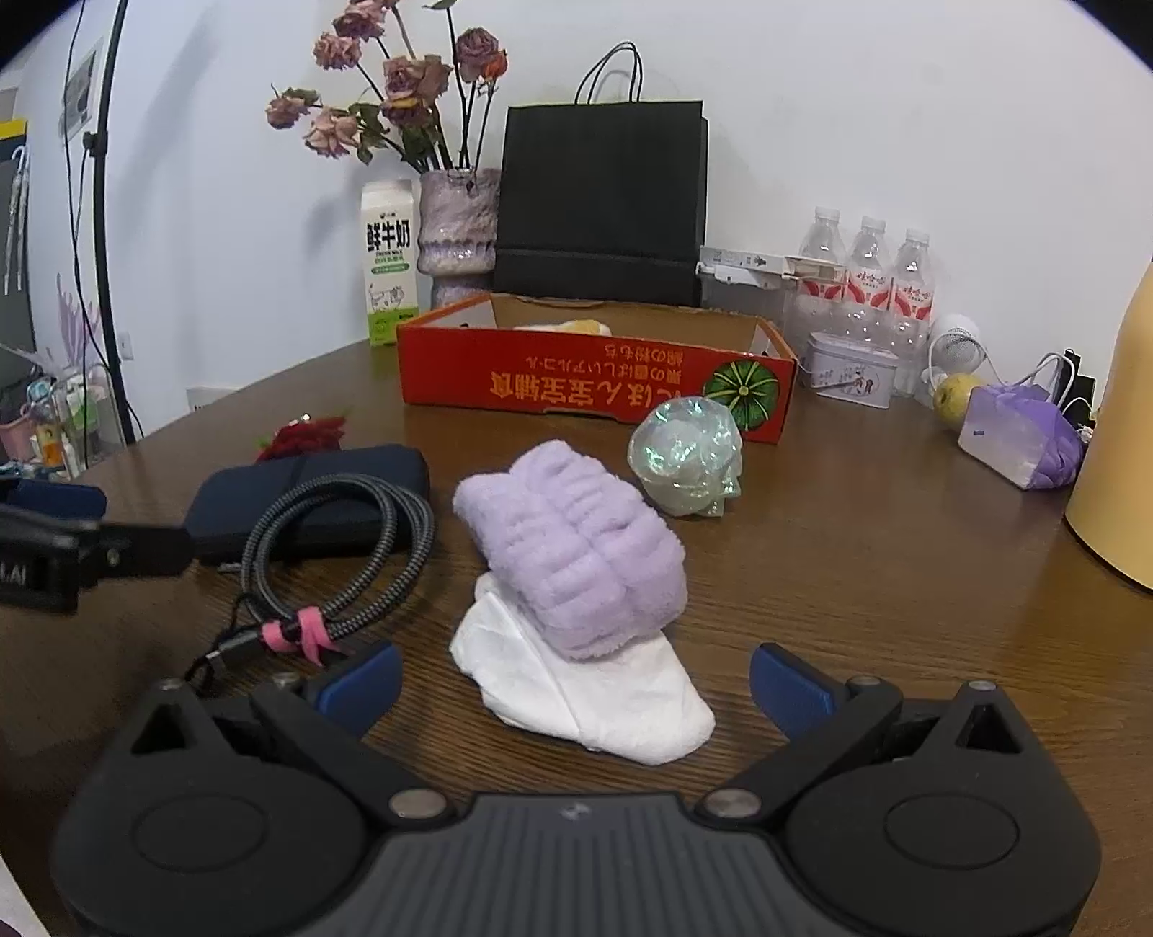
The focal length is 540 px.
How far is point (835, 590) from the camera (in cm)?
24.6
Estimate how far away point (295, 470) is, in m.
0.263
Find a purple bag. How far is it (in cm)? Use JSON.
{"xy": [1015, 431], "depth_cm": 37.4}
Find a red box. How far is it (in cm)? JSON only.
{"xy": [470, 352], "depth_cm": 41.6}
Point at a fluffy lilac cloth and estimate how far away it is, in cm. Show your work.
Location: (570, 535)
Edge pixels: (516, 590), (640, 494)
Apparent size = sqrt((640 - 516)^2 + (590 - 494)^2) = 157 px
Actual size ≈ 5.6 cm
Distance = focal length * actual size / apparent size = 540 * 5.6 / 157 = 19.3 cm
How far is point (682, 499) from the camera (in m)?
0.284
